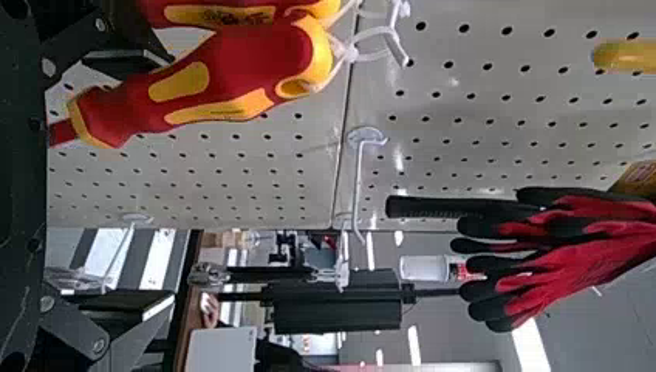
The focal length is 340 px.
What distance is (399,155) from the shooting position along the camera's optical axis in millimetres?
339

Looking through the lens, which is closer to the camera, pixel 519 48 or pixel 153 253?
pixel 519 48

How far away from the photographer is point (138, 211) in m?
0.43

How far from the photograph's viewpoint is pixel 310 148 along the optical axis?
0.33m

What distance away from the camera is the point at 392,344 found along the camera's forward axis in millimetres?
3104

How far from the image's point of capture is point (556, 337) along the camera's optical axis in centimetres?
252.4

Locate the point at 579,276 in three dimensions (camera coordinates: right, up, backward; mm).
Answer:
(187, -68, -246)

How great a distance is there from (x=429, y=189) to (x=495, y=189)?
0.08m

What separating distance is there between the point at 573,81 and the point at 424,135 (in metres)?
0.12

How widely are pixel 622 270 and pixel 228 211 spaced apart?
1.316 ft

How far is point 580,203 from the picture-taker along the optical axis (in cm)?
23.1

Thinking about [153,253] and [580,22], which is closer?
[580,22]

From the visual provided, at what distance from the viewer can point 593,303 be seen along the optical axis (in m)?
2.45

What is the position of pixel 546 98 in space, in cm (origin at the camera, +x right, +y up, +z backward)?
(18.0, 7.1, -27.3)

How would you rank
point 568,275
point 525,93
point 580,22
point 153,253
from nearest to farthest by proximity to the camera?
point 580,22 < point 568,275 < point 525,93 < point 153,253

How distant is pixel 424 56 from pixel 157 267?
285.7cm

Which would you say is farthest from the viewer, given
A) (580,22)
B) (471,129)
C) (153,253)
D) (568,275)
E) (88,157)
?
(153,253)

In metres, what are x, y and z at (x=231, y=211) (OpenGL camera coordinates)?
(-0.127, -0.035, -0.438)

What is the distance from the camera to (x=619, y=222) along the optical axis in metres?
0.22

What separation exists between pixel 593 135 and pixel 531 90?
10.6 cm

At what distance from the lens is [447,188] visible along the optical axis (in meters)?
0.40

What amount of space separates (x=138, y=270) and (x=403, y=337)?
2.31 metres

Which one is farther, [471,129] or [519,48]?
[471,129]
